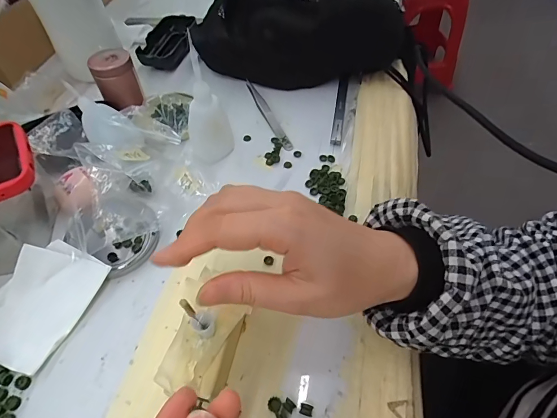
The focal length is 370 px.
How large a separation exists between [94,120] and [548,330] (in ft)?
1.45

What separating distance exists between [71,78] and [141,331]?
0.36 meters

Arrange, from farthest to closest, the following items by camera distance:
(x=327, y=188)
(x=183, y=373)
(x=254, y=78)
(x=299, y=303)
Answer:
(x=254, y=78)
(x=327, y=188)
(x=183, y=373)
(x=299, y=303)

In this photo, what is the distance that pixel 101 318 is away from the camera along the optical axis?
281mm

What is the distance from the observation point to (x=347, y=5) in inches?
15.86

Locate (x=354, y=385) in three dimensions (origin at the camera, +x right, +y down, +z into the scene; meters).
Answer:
(0.051, 0.118, 0.245)

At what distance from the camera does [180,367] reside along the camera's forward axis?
0.736 feet

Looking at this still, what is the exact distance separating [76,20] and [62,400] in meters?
0.40

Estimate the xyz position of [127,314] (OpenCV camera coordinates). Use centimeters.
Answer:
(-11.6, 8.1, 28.2)

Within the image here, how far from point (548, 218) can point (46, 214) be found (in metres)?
0.45

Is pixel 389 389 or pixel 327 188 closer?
pixel 389 389

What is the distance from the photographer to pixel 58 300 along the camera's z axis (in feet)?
0.91

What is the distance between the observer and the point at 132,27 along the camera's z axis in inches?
21.30

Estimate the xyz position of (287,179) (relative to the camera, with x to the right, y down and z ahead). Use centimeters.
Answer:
(0.9, -3.0, 36.4)

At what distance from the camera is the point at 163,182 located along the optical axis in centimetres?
36.3

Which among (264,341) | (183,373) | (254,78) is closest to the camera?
(183,373)

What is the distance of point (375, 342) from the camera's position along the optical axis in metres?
0.26

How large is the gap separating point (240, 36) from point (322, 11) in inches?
3.76

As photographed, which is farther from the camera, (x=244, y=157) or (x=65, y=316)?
(x=244, y=157)

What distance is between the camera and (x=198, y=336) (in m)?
0.24

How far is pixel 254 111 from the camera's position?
1.390 ft

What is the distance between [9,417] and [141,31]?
49.3 centimetres

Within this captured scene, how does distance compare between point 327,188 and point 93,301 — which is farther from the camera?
point 327,188
